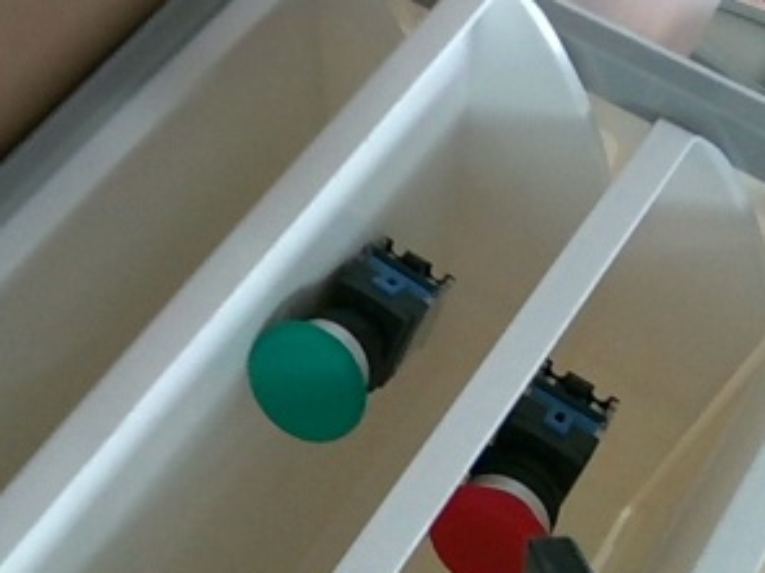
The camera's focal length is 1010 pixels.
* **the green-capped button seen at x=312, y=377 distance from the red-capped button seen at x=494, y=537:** 68 millimeters
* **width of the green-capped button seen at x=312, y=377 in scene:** 36 millimeters
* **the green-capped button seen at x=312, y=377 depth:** 295 millimeters
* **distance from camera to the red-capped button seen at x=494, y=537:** 282 millimeters
